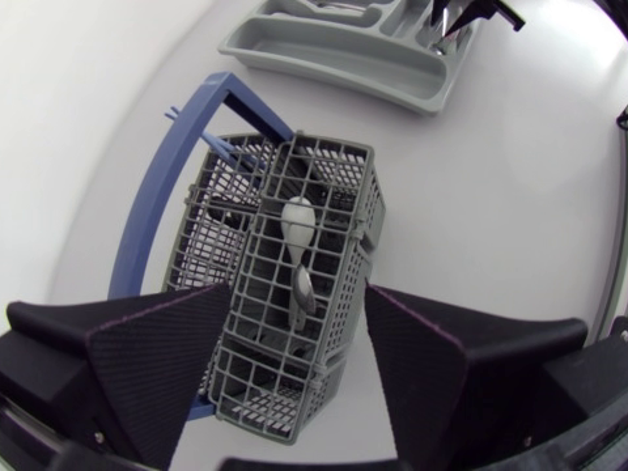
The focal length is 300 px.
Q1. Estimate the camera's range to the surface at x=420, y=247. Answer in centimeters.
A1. 28.8 centimeters.

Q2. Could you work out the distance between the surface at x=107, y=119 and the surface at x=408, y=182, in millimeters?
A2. 638 millimeters.

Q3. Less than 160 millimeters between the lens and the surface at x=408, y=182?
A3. No.

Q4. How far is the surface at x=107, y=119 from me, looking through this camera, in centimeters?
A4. 51.4 centimeters.

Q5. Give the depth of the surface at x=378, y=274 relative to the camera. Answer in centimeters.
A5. 29.6 centimeters.

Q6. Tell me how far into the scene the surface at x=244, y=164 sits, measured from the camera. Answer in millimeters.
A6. 235 millimeters.

